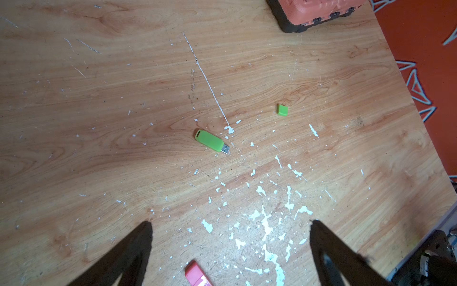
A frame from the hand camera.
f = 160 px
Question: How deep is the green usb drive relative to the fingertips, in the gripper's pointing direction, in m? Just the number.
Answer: 0.15

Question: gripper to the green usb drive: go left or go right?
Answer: left

